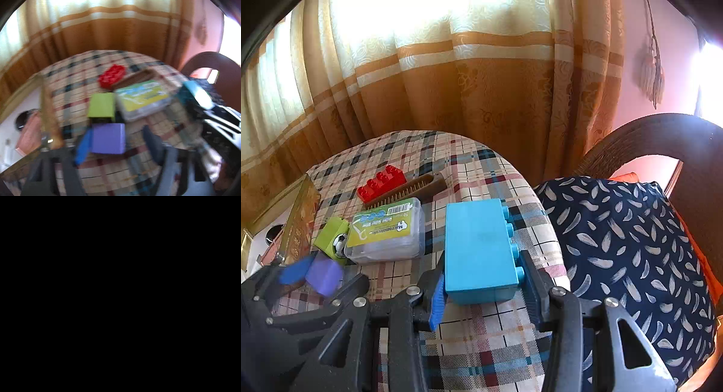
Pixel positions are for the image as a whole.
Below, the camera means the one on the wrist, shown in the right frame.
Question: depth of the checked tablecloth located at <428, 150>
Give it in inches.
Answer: 10.1

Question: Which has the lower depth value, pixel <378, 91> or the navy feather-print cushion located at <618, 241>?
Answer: navy feather-print cushion located at <618, 241>

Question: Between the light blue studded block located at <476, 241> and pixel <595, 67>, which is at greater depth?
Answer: pixel <595, 67>

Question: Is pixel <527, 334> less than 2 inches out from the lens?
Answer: no

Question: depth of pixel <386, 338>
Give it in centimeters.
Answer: 9.7

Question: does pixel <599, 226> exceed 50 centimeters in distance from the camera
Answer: no

